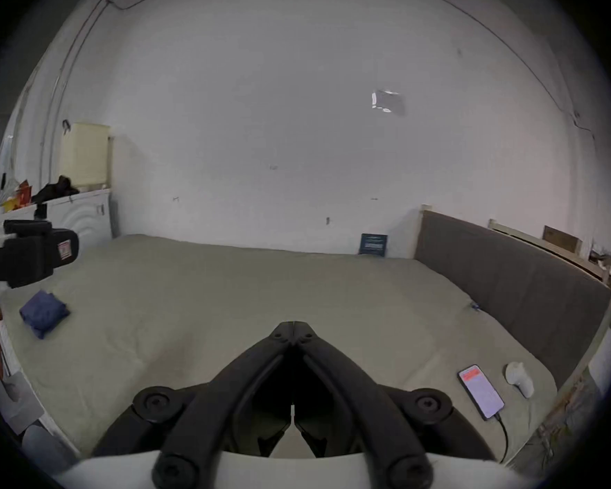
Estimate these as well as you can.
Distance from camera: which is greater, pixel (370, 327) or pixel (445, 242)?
Pixel (445, 242) is further.
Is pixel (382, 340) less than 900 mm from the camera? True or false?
true
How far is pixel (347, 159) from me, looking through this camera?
Close to 1041 mm.
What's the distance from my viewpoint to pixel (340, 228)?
That's 1158 mm.
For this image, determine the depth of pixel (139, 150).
It's 944 mm away.
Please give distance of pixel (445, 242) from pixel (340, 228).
Straight line: 597 mm.
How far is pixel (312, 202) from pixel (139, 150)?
Looks like 1288 mm.
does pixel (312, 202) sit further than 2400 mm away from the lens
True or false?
false
